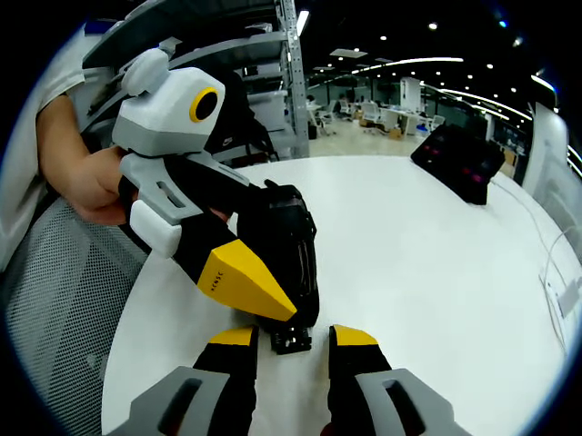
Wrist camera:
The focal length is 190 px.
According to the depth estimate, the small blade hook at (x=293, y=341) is 11.6 cm from the camera.
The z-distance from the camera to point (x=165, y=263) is 20.2 cm.
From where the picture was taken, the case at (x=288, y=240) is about 10.9 cm away.
